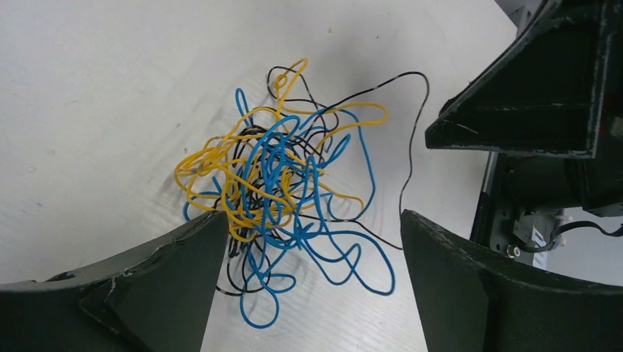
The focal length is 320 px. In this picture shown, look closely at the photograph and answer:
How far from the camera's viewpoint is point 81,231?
0.162 m

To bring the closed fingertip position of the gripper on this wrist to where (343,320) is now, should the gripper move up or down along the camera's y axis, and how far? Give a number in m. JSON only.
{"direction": "down", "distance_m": 0.083}

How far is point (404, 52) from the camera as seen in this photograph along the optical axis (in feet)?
1.046

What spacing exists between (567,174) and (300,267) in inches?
11.02

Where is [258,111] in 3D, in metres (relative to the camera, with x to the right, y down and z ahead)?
(-0.040, -0.048, 0.225)

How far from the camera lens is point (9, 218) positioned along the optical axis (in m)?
0.149

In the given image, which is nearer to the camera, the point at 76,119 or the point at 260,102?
the point at 76,119

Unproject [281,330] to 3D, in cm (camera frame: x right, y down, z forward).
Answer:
(-2.3, 9.7, 20.3)

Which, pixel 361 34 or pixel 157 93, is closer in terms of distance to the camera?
pixel 157 93

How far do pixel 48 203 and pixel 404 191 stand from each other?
24.6 centimetres

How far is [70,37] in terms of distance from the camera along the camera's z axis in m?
0.176

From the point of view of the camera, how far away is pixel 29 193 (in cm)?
15.4

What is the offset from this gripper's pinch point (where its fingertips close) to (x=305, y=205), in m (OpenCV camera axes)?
(-0.006, 0.000, 0.079)

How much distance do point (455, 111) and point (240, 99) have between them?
0.453 ft

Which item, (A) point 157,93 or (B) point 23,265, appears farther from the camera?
(A) point 157,93

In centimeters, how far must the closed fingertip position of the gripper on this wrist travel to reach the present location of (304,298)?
9.1

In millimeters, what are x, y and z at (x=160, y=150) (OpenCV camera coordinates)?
(-92, -17, 188)

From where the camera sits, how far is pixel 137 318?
77mm

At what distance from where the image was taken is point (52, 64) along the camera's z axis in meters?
0.169

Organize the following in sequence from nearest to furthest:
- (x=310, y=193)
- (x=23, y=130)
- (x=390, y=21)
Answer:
(x=23, y=130), (x=310, y=193), (x=390, y=21)

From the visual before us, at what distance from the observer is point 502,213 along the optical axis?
0.342 m

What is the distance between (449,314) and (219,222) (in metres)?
0.097

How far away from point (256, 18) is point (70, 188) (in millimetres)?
169

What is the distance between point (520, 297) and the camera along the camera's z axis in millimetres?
62

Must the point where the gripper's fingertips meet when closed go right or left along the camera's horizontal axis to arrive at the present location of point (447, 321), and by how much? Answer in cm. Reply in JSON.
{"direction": "right", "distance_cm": 4.2}

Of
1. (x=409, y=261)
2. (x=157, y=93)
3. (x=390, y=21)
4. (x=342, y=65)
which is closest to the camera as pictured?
(x=409, y=261)

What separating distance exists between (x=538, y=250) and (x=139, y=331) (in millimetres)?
389
